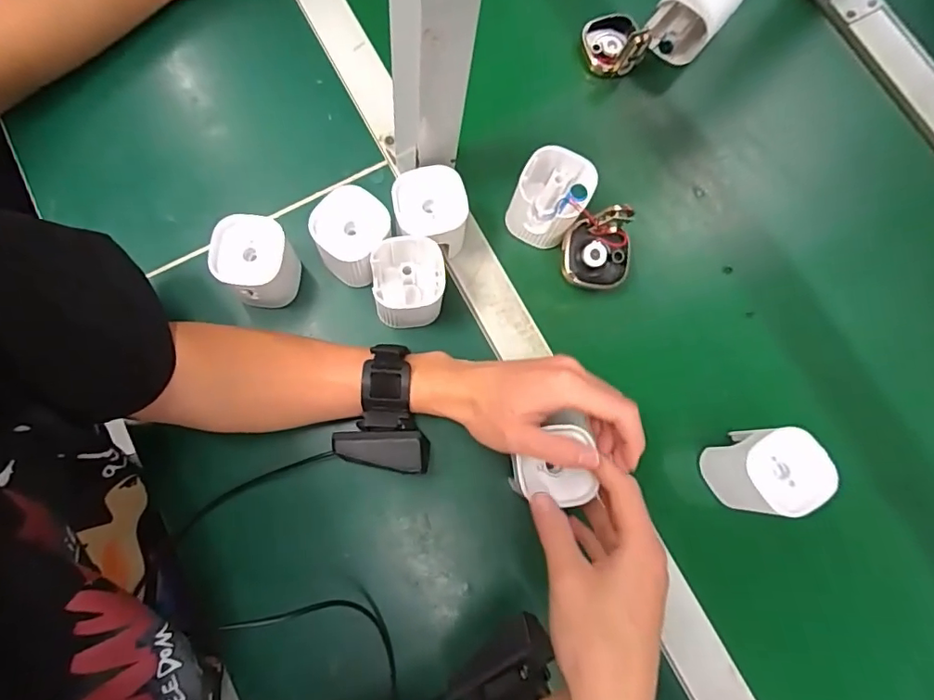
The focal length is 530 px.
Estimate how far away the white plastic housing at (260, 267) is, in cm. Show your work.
Edge pixels: (207, 262), (300, 262)
Actual size ~ 7.5 cm
Size in pixels = 300 - 207 = 93 px
Depth = focal length * actual size / size in pixels = 530 * 7.5 / 93 = 42.7 cm
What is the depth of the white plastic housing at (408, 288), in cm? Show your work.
Edge pixels: (408, 235), (408, 328)
Actual size ~ 7.4 cm
Size in pixels = 328 - 235 = 93 px
Depth = focal length * actual size / size in pixels = 530 * 7.4 / 93 = 42.2 cm
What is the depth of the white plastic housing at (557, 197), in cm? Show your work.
Edge pixels: (573, 151), (527, 244)
Actual size ~ 8.4 cm
Size in pixels = sqrt((573 - 527)**2 + (244 - 151)**2) = 104 px
Depth = focal length * actual size / size in pixels = 530 * 8.4 / 104 = 42.8 cm
